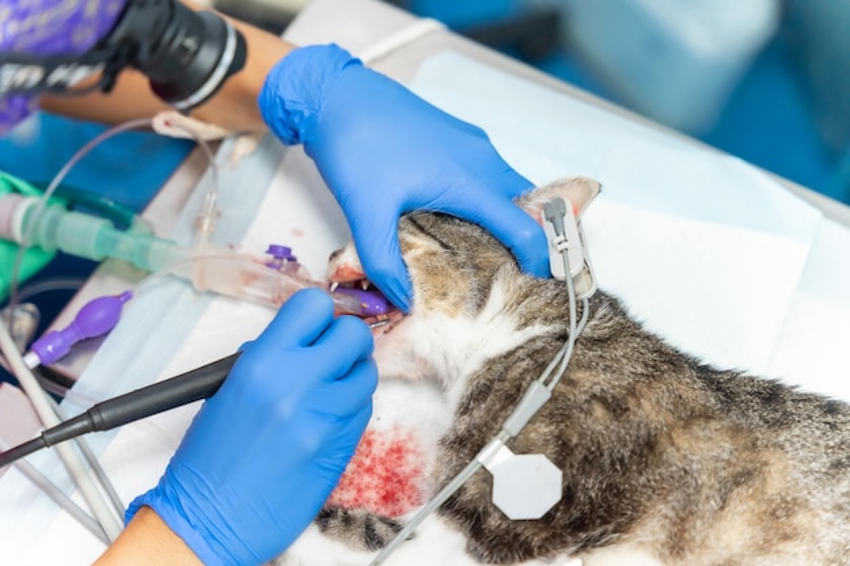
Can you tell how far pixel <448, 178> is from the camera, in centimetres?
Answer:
Estimated at 57.5 centimetres.
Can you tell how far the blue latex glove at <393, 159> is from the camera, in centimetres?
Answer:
Estimated at 58.2 centimetres.
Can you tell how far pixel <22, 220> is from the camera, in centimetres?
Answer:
Estimated at 62.5 centimetres.
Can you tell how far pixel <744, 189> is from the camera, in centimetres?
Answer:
Estimated at 64.7 centimetres.
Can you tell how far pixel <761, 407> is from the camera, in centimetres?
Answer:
Estimated at 51.9 centimetres.
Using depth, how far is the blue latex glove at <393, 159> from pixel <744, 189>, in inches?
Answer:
7.9 inches
